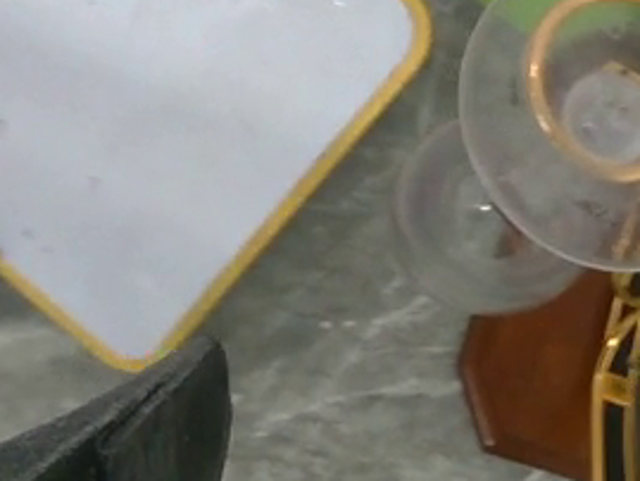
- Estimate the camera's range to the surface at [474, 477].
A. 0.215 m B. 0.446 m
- B.
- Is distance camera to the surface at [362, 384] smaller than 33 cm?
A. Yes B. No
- B.
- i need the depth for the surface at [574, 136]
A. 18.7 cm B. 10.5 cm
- A.
